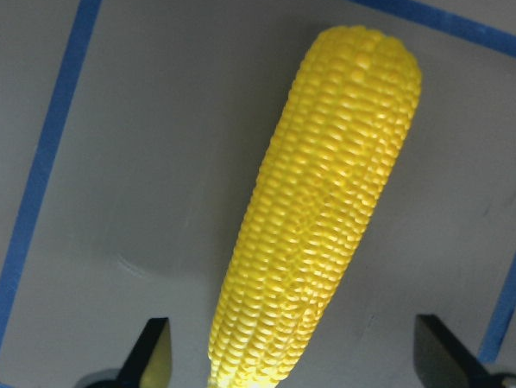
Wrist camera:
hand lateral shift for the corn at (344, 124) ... 20 mm right
